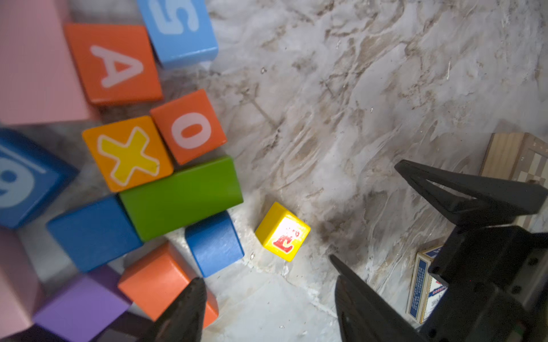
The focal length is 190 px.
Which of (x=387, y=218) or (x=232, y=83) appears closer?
(x=232, y=83)

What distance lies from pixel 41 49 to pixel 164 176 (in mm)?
64

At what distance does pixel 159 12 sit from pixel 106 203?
0.089 meters

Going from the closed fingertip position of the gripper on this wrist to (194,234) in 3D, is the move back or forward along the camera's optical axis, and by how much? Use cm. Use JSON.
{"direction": "forward", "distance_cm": 1.9}

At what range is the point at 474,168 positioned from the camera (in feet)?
0.849

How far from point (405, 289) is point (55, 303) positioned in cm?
33.3

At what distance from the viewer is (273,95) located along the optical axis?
132mm

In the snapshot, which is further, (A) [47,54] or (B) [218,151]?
(B) [218,151]

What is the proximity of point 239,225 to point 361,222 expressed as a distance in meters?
0.125

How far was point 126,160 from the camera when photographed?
0.299 feet

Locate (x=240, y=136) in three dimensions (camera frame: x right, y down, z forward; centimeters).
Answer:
(-2.0, -2.6, 12.9)

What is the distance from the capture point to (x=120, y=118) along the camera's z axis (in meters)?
0.102

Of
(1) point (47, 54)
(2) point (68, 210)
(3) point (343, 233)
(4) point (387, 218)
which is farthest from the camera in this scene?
(4) point (387, 218)

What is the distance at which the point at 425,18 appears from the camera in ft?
0.564

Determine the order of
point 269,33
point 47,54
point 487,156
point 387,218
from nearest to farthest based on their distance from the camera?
point 47,54 < point 269,33 < point 387,218 < point 487,156

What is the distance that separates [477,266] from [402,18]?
19.4cm

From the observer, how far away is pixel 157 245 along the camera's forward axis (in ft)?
0.399

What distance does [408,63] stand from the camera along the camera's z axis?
0.573 feet

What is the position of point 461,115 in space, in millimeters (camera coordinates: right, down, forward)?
(220, -68, 222)

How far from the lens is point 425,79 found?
0.615ft

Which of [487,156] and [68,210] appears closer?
[68,210]

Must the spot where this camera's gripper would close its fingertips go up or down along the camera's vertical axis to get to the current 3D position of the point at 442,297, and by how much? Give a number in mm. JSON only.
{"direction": "down", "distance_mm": 32}

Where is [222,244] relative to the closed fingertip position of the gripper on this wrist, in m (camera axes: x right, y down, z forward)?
(-0.031, -0.011, 0.027)

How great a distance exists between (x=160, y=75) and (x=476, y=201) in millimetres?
234

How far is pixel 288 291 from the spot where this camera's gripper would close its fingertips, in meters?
0.090

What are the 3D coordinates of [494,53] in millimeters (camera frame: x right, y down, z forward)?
(259, -136, 223)

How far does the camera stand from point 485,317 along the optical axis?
0.359 feet
